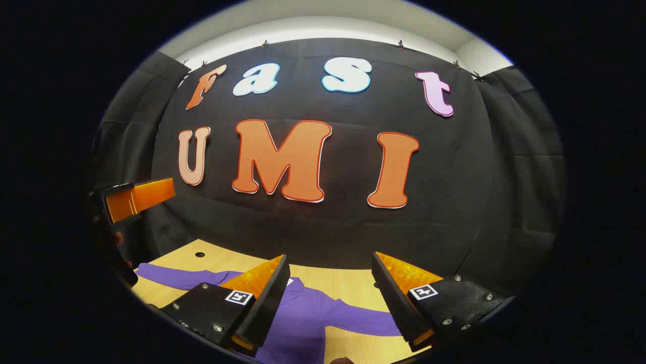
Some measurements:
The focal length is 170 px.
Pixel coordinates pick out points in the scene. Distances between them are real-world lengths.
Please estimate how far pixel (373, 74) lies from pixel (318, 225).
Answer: 0.70 m.
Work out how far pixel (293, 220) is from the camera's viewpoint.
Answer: 0.58 m.
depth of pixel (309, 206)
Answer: 0.56 m.
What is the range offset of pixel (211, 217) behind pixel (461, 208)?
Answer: 0.11 m.
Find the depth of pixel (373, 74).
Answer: 0.46 m.
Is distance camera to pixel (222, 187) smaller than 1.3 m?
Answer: Yes.
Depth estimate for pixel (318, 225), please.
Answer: 0.58 m.
